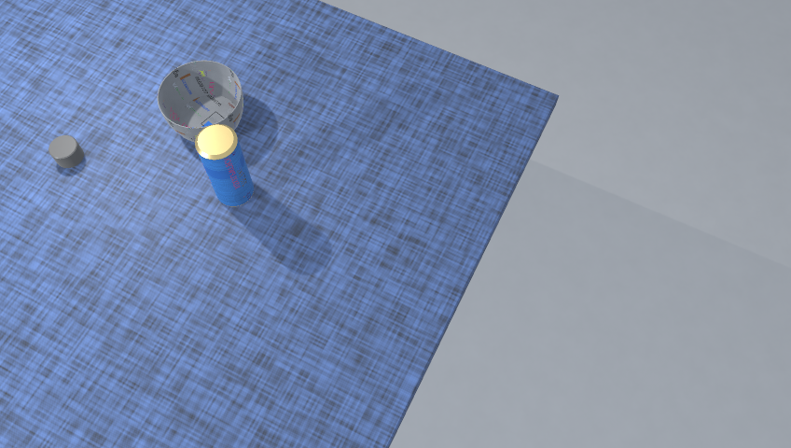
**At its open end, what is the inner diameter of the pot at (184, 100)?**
12 cm

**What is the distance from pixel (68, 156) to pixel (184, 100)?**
18 cm

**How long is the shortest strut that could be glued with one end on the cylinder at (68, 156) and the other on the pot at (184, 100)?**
13 cm

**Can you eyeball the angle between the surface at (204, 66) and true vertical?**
3°

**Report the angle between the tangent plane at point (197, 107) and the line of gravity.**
90°

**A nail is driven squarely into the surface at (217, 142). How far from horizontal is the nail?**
90°

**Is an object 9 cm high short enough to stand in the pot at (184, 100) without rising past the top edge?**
no

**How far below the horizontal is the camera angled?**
64°

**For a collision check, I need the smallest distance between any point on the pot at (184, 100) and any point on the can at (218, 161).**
5 cm

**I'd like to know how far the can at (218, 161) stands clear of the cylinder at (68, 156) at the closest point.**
20 cm

